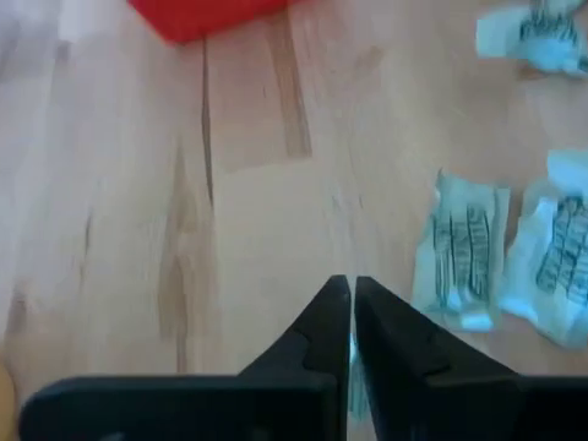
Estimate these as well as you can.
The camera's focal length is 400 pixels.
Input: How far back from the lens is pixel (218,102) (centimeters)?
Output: 18.6
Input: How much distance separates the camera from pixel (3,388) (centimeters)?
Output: 14.3
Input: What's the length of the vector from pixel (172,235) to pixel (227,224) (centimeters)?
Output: 2.3
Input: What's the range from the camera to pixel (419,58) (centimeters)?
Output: 17.1
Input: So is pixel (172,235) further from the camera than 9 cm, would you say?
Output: yes
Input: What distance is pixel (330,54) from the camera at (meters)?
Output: 0.183
